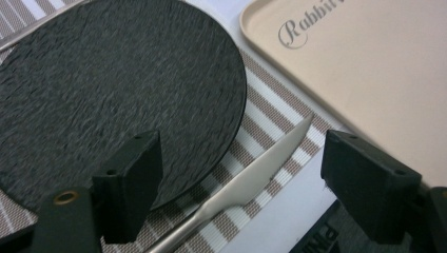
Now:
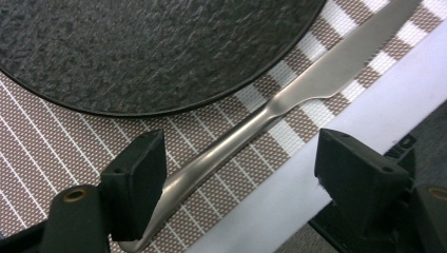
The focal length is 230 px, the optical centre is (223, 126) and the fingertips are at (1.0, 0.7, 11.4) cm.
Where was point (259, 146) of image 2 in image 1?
[192, 244]
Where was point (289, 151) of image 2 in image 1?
[215, 249]
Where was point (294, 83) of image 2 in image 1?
[219, 193]
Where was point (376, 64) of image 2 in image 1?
[279, 178]
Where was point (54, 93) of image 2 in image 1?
[35, 204]
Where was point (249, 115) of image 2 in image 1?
[185, 218]
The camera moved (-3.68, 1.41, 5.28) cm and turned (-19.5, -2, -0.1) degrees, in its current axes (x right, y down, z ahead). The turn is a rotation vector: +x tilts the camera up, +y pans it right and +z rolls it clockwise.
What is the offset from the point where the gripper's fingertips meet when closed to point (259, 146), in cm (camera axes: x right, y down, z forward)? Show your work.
In image 1: (192, 244)
Lens distortion: small
Corrected for the turn = (192, 244) rotated by (19.5, 2, 0.1) degrees = (203, 157)
Parallax in x = 203 − 259 = -56 px
Pixels from centre = 203 − 223 = -20 px
Depth = (focal length × move right − pixels from centre × move ahead) / parallax = (230 × (-3.68) − (-20) × 5.28) / (-56) = (-846.4 − (-105.6)) / (-56) = -740.8 / (-56) = 13.2 cm
Right of the camera = (x − centre x) × depth / focal length = (259 − 223) × 13.2 / 230 = 2.1 cm
Down from the camera = (y − centre y) × depth / focal length = (146 − 126) × 13.2 / 230 = 1.1 cm
From the fingertips = (right, down, depth) − fingertips = (2.1, 1.1, 13.2) − (1.0, 0.7, 11.4) = (1.1, 0.4, 1.8) cm
Between the fingers? no
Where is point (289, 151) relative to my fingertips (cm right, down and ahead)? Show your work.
In image 1: (215, 249)
Lens distortion: small
Corrected for the turn = (215, 249) rotated by (19.5, 2, 0.1) degrees = (223, 161)
Parallax in x = 223 − 289 = -66 px
Pixels from centre = 223 − 223 = 0 px
Depth = (focal length × move right − pixels from centre × move ahead) / parallax = (230 × (-3.68) − 0 × 5.28) / (-66) = (-846.4 − 0) / (-66) = -846.4 / (-66) = 12.8 cm
Right of the camera = (x − centre x) × depth / focal length = (289 − 223) × 12.8 / 230 = 3.7 cm
Down from the camera = (y − centre y) × depth / focal length = (151 − 126) × 12.8 / 230 = 1.4 cm
From the fingertips = (right, down, depth) − fingertips = (3.7, 1.4, 12.8) − (1.0, 0.7, 11.4) = (2.7, 0.7, 1.4) cm
Between the fingers? maybe
